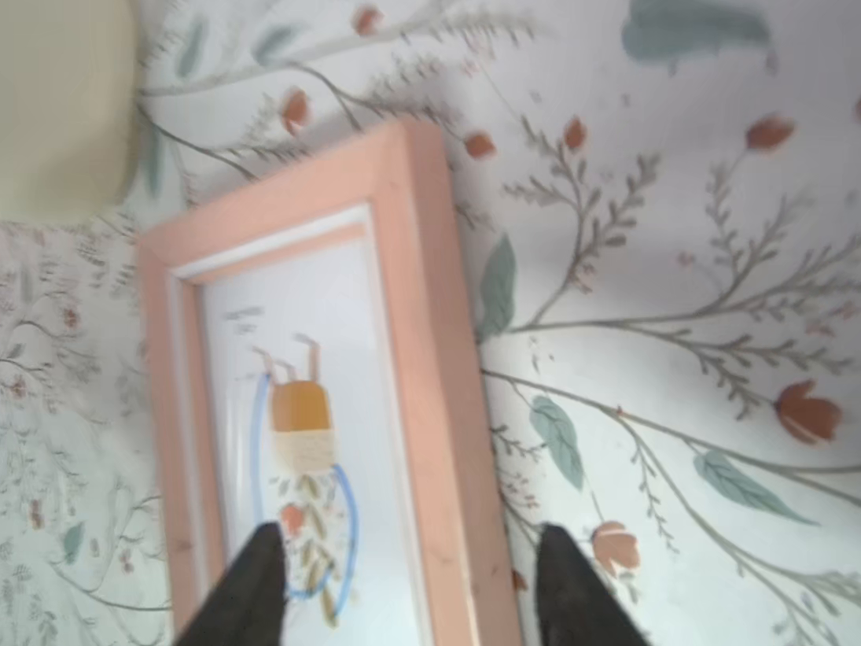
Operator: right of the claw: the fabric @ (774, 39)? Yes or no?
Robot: yes
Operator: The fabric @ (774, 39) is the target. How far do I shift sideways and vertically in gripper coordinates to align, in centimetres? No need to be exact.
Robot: The gripper should go 8 cm right and 8 cm up.
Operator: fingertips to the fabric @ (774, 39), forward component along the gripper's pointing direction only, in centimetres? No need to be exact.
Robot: Around 6 cm forward.
